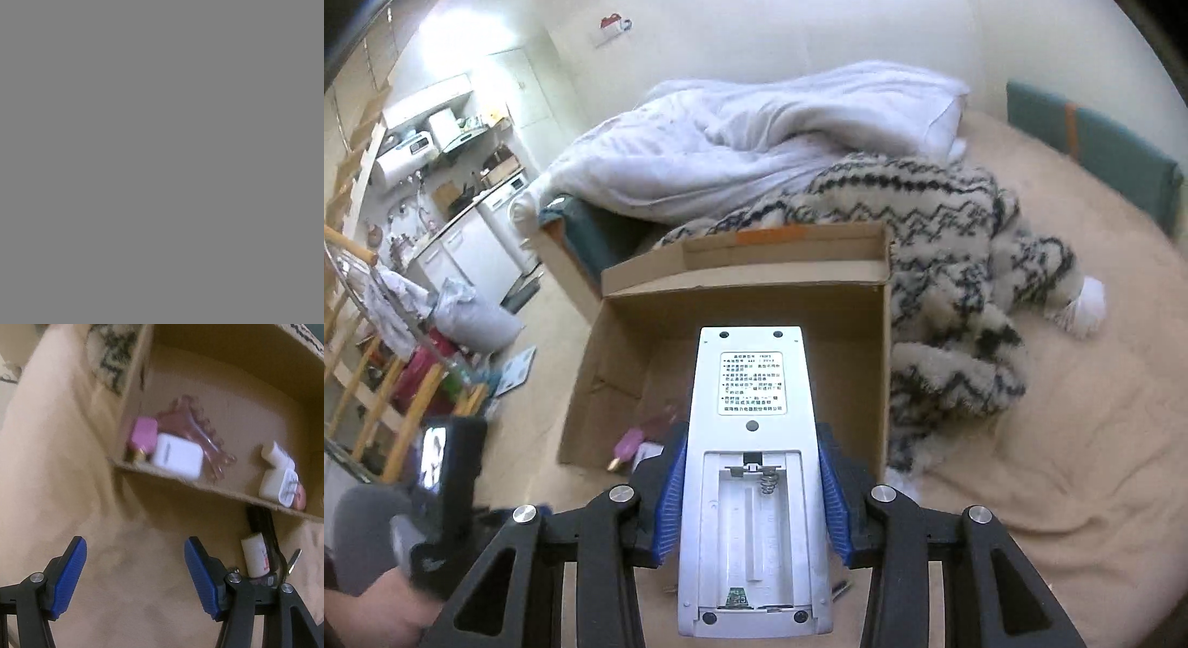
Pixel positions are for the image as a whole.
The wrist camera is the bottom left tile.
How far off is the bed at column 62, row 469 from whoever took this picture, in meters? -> 0.179 m.
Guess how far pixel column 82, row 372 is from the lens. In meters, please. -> 0.215 m.
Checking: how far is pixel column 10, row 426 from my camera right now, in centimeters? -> 18.2 cm.
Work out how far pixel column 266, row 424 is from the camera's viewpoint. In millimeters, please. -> 229 mm.
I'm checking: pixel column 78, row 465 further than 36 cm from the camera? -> No.
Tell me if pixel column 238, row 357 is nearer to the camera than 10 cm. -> No.
